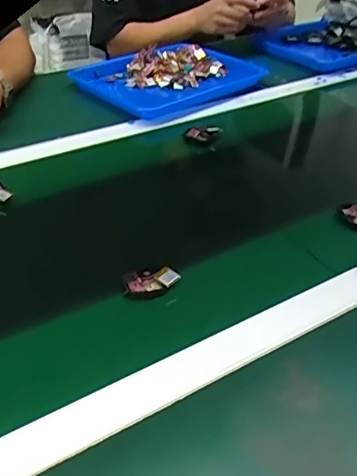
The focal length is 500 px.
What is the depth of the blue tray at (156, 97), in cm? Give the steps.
Opposite edges: (75, 84), (268, 70)
Physical size ~ 37.9 cm
Size in pixels = sqrt((268 - 75)**2 + (84 - 70)**2) = 194 px
Distance = focal length * physical size / size in pixels = 500 * 37.9 / 194 = 97.7 cm
